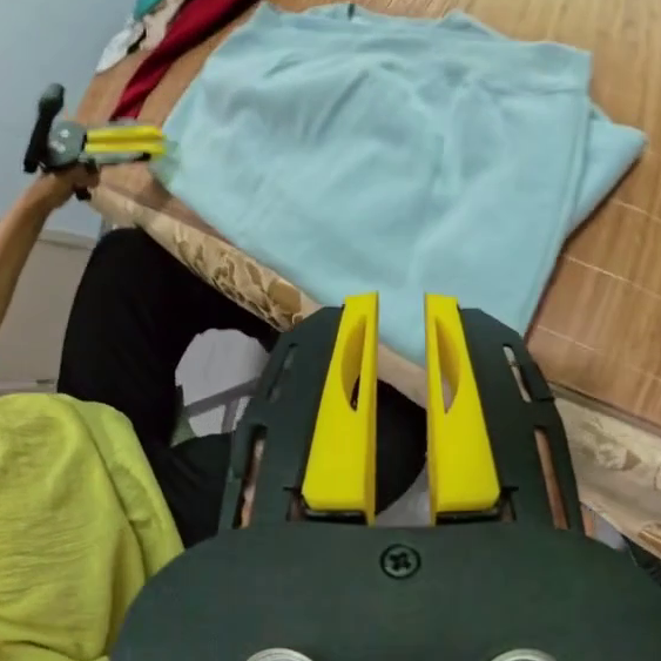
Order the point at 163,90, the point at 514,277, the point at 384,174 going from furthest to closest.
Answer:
the point at 163,90
the point at 384,174
the point at 514,277

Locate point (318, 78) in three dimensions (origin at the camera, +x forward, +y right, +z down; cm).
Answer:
(45.4, -4.2, -41.4)

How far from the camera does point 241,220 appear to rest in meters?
0.534

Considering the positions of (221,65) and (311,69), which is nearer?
(311,69)

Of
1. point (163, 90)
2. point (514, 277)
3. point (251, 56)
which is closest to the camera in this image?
point (514, 277)

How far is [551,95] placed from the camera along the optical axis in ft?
0.832

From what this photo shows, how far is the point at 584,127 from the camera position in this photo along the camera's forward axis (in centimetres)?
25.2

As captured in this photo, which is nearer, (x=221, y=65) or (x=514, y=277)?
(x=514, y=277)

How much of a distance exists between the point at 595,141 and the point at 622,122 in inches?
3.59

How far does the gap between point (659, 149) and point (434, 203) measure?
0.320m

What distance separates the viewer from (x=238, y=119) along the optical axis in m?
0.569

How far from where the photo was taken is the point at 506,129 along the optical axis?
298 mm

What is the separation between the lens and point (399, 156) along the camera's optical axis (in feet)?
1.325

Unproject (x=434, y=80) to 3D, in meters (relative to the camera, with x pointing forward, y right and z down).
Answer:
(0.342, 0.121, -0.333)

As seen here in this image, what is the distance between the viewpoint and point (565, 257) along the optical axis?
303 millimetres

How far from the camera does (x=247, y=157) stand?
547 mm

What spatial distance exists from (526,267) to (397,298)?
0.154 m

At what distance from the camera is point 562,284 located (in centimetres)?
30.4

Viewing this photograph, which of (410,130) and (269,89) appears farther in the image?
(269,89)

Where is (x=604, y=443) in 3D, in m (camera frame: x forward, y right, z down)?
(0.275, 0.305, 0.138)

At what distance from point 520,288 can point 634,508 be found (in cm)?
39.0

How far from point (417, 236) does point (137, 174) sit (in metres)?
0.784

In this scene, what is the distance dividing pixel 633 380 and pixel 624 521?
0.287m
